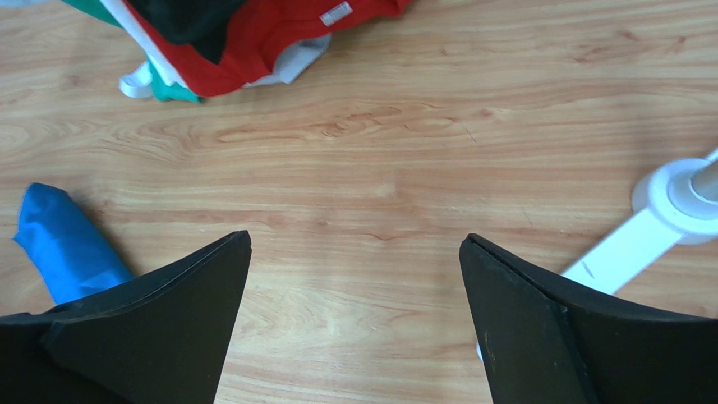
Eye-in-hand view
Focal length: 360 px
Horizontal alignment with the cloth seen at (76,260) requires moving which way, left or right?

Left

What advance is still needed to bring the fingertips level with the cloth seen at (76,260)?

~99 millimetres

